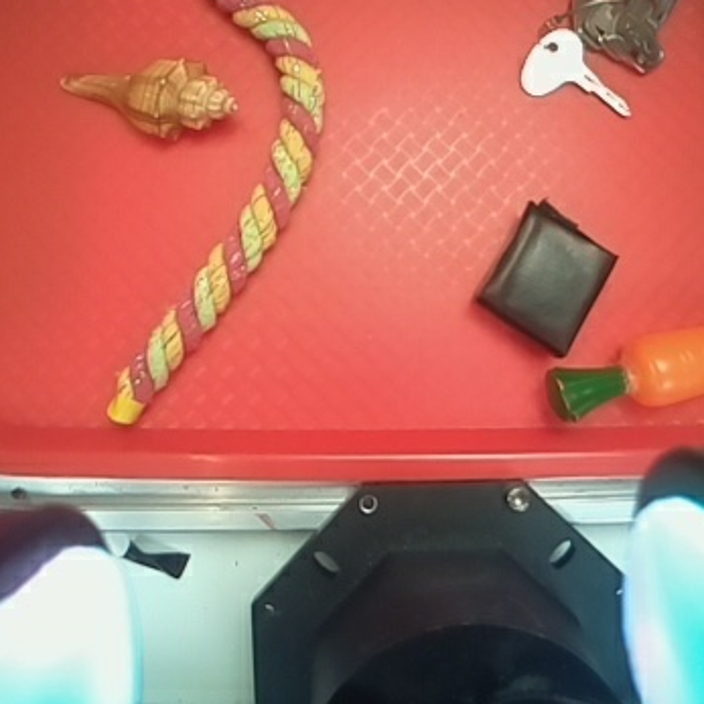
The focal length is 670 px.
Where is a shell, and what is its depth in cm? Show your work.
Position in the image: (157, 98)
Edge pixels: (143, 67), (157, 137)
Span in the image = √((157 - 143)² + (137 - 67)²) = 71 px
Physical span ≈ 2.8 cm
Distance from the camera = focal length · physical span / span in the image = 670 · 2.8 / 71 = 26.4 cm
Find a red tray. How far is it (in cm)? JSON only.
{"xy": [380, 441], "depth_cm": 27.4}
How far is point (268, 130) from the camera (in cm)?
28.8
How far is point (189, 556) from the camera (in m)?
0.275
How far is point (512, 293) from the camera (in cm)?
26.9
